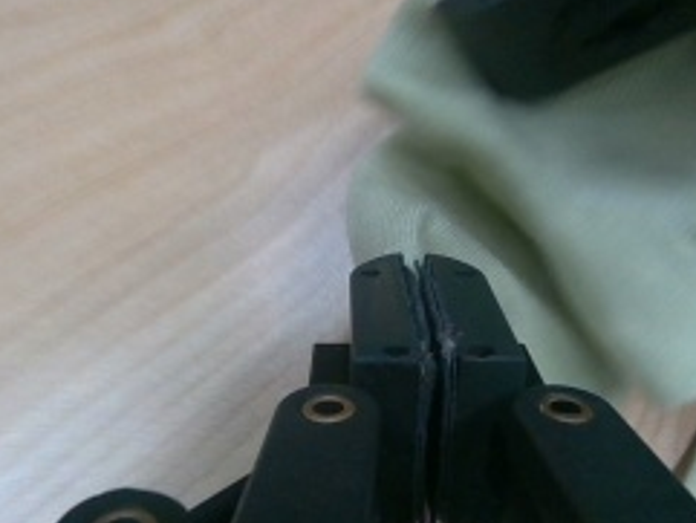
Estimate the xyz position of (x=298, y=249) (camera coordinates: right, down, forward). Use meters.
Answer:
(-0.012, -0.003, 0.159)

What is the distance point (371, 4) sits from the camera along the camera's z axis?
0.700ft

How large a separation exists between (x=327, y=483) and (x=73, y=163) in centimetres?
13.9

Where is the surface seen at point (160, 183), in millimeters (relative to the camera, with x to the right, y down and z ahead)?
(-50, -21, 167)

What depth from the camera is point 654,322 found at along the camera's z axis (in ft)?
0.361

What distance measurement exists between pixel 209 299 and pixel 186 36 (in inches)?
3.71

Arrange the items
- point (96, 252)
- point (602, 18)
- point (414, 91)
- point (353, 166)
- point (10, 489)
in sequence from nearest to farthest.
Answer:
point (602, 18) < point (414, 91) < point (10, 489) < point (96, 252) < point (353, 166)

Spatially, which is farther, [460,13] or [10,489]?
[10,489]

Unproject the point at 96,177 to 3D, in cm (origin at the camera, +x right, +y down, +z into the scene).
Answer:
(-6.7, -2.2, 16.7)

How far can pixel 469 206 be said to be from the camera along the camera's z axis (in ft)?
0.355

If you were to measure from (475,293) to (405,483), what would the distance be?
0.091ft

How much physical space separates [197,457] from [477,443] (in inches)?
2.92

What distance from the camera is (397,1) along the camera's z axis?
21.5cm

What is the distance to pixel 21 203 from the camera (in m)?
0.160

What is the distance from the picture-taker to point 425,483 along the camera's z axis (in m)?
0.079

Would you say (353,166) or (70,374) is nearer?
(70,374)

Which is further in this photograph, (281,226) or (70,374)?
(281,226)

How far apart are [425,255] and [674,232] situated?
0.160 feet

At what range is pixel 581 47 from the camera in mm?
84

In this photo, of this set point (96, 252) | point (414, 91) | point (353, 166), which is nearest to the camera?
point (414, 91)

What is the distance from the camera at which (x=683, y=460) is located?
0.450 ft

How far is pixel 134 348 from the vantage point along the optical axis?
0.464 feet
